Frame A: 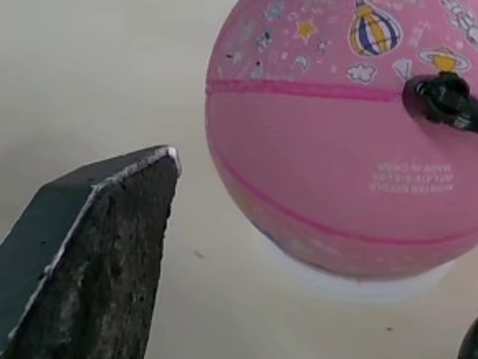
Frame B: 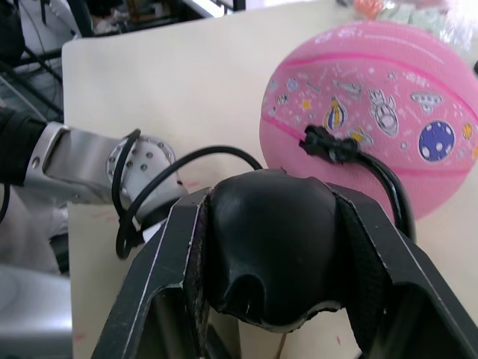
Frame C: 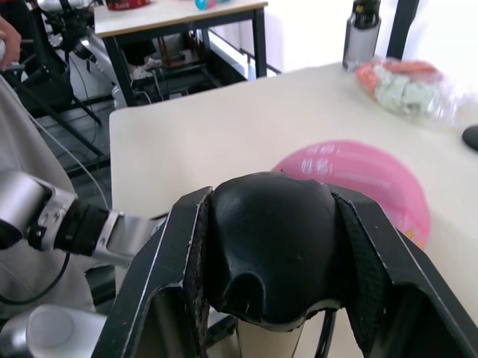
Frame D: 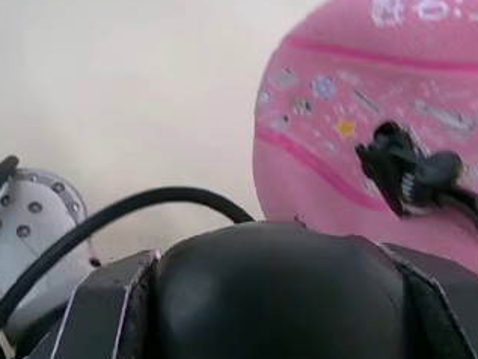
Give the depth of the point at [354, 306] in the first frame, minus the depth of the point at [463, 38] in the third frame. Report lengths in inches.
-16.7 inches
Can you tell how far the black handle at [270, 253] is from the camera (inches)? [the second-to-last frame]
roughly 2.6 inches
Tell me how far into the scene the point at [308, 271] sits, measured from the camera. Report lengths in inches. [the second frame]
roughly 2.6 inches
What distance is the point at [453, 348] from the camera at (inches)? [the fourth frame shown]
roughly 2.6 inches
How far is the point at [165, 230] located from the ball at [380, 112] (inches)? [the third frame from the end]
roughly 6.9 inches
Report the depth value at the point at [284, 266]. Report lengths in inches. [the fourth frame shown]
roughly 3.0 inches
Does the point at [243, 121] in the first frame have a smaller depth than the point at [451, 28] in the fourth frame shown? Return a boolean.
false
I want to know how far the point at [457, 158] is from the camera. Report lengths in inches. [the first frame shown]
roughly 10.5 inches
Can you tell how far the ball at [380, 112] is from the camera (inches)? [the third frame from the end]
roughly 7.5 inches
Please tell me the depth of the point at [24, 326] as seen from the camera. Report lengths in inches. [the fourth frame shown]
roughly 8.8 inches
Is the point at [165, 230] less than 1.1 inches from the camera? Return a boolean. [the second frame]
false
